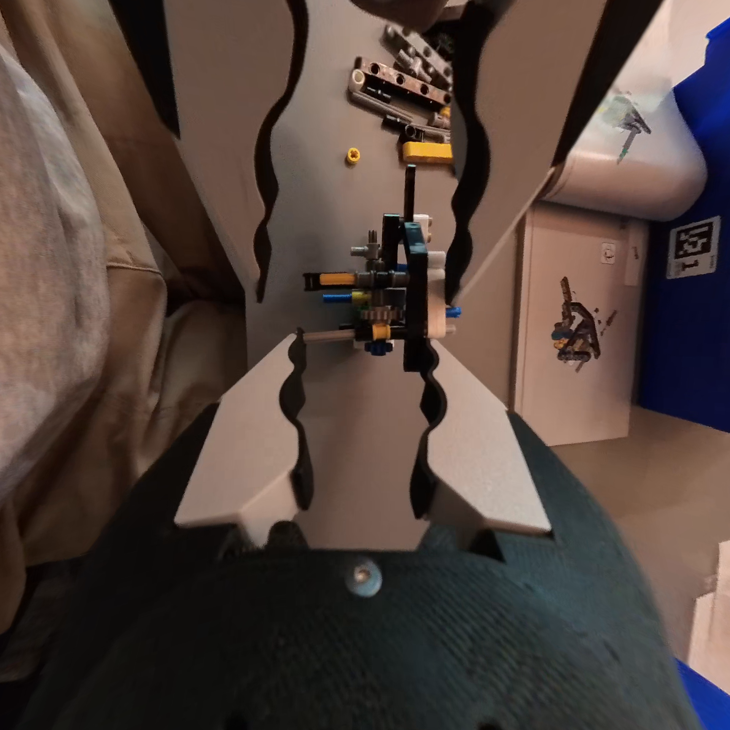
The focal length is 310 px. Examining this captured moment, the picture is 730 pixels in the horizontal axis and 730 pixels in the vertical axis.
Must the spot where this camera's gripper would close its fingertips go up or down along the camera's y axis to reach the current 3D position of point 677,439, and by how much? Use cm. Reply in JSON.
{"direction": "down", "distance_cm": 8.7}

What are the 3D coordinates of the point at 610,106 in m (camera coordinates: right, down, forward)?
(0.173, -0.182, 0.216)

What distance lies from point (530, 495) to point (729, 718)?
16.69 inches

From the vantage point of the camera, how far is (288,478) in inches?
2.75

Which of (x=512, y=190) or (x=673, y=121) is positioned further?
(x=673, y=121)

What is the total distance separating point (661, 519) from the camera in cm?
30.1

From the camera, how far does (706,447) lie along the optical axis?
312 mm

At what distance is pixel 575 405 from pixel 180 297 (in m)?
0.332

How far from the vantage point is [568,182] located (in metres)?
0.199

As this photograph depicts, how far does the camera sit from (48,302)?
133mm

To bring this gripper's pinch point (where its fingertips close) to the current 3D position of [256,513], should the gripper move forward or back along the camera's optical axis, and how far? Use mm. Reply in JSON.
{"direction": "back", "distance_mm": 89}

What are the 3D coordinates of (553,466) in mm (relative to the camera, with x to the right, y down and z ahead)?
(45, 24, 73)

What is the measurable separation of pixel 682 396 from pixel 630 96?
0.232 metres

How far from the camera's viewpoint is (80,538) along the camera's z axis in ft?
0.688

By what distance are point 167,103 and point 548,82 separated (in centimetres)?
8.9

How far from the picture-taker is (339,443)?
0.662ft

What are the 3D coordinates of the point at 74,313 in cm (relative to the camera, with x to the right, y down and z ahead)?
(-15.1, -2.7, 16.0)

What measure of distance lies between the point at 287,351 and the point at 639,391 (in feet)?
1.055

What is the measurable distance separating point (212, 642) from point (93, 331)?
186 mm

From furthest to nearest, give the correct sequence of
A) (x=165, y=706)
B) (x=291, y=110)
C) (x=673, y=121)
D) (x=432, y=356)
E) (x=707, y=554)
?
(x=707, y=554), (x=673, y=121), (x=291, y=110), (x=432, y=356), (x=165, y=706)

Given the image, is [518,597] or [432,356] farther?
[432,356]

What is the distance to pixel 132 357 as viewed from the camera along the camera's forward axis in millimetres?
193

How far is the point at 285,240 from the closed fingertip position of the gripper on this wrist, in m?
0.081

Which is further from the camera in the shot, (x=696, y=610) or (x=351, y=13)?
(x=696, y=610)

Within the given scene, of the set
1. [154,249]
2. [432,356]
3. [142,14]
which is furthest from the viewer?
[154,249]

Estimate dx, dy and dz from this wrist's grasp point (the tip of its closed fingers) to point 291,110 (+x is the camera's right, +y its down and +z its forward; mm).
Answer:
(-42, -132, 23)

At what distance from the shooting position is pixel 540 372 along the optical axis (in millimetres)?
240
